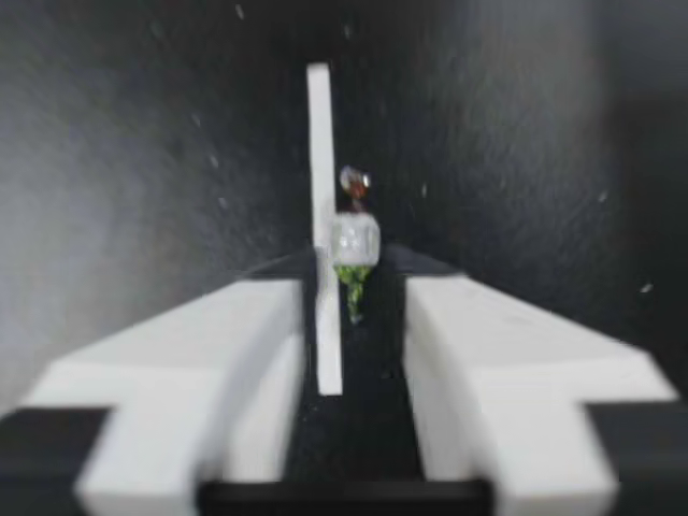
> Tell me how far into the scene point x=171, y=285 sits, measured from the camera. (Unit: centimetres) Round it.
28 cm, roughly.
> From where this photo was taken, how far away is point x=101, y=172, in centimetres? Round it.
29 cm, roughly.
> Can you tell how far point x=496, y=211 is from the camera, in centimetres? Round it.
28 cm.
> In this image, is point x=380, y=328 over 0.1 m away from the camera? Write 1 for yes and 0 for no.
1
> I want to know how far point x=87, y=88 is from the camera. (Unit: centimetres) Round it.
Point x=87, y=88 sits about 31 cm away.
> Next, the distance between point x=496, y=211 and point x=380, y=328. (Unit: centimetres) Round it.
About 7 cm apart.
